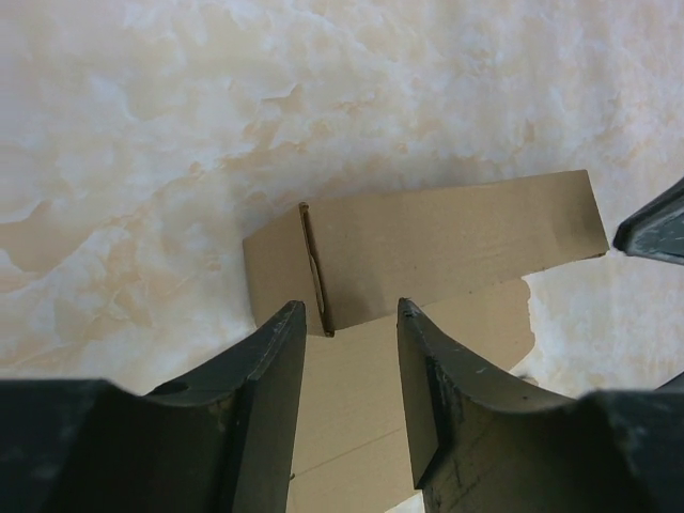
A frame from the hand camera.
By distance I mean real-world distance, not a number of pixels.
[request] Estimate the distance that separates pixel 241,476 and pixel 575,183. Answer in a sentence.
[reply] I'd say 0.225 m.
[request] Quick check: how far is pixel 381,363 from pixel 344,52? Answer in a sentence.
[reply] They're about 0.203 m apart.
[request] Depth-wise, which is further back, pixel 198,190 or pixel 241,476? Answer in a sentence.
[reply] Pixel 198,190 is farther.
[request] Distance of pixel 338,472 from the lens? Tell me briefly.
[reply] Close to 0.258 m.
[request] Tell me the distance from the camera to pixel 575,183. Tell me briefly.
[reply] Around 0.226 m.
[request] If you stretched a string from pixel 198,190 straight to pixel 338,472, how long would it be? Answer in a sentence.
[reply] It's about 0.189 m.
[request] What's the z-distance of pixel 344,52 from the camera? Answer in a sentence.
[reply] The camera is 0.267 m from pixel 344,52.
